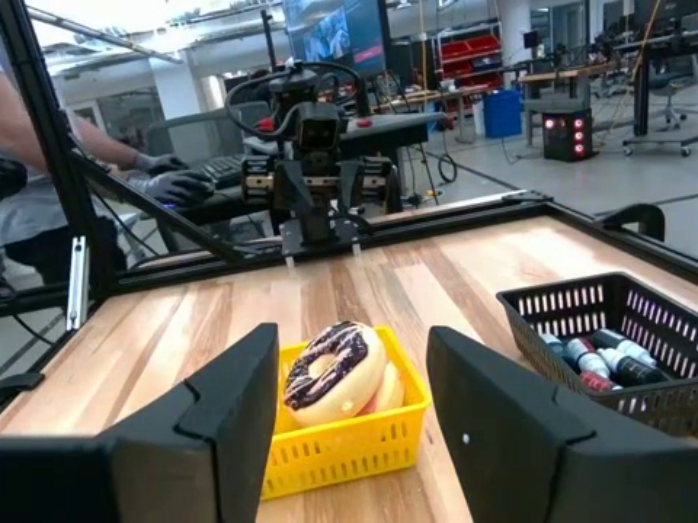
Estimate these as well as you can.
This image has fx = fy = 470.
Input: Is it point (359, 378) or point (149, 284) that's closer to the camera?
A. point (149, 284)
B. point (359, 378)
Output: B. point (359, 378)
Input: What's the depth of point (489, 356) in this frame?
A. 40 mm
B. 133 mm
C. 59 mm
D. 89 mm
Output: D. 89 mm
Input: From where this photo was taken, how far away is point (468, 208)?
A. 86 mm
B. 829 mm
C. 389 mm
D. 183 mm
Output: B. 829 mm
